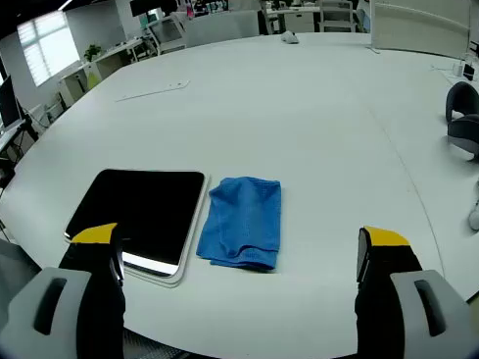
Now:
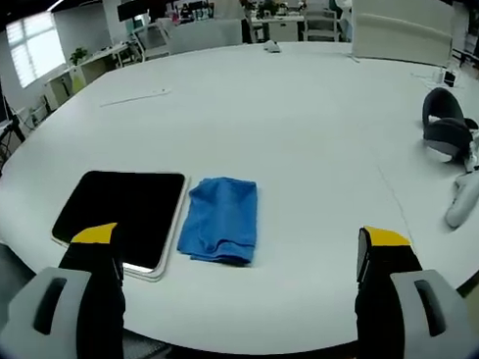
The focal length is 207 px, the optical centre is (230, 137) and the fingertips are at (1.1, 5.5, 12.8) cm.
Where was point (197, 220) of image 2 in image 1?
[217, 222]
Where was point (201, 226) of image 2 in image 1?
[222, 229]
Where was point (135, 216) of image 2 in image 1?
[152, 217]
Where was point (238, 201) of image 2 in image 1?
[261, 202]
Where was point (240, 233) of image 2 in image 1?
[264, 238]
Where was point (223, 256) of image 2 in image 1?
[246, 262]
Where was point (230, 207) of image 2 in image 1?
[254, 209]
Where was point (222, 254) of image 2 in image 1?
[245, 260]
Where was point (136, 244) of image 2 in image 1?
[153, 247]
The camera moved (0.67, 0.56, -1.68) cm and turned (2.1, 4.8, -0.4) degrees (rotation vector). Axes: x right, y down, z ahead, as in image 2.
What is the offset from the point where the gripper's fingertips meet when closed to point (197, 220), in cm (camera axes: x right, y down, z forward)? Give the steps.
Match in image 1: (217, 222)
Lens distortion: small
Without the rotation = (217, 222) rotated by (-2.1, -4.8, 0.4) degrees = (198, 232)
Parallax in y = 232 - 220 = 12 px
Pixels from centre = 232 - 137 = 95 px
Depth = (focal length * move down - pixels from centre * move ahead) / parallax = (207 * 0.56 - 95 * (-1.68)) / 12 = (115.92 - (-159.6)) / 12 = 275.52 / 12 = 23.0 cm
Right of the camera: about -3.9 cm
Down from the camera: about 9.8 cm
Offset = (right, down, depth) - fingertips = (-3.9, 9.8, 23.0) - (1.1, 5.5, 12.8) = (-5.0, 4.3, 10.2) cm
Between the fingers? no
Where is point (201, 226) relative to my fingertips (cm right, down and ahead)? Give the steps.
Match in image 1: (222, 229)
Lens distortion: small
Without the rotation = (222, 229) rotated by (-2.1, -4.8, 0.4) degrees = (204, 239)
Parallax in y = 239 - 226 = 13 px
Pixels from centre = 239 - 137 = 102 px
Depth = (focal length * move down - pixels from centre * move ahead) / parallax = (207 * 0.56 - 102 * (-1.68)) / 13 = (115.92 - (-171.36)) / 13 = 287.28 / 13 = 22.1 cm
Right of the camera: about -3.4 cm
Down from the camera: about 10.2 cm
Offset = (right, down, depth) - fingertips = (-3.4, 10.2, 22.1) - (1.1, 5.5, 12.8) = (-4.5, 4.7, 9.3) cm
Between the fingers? no
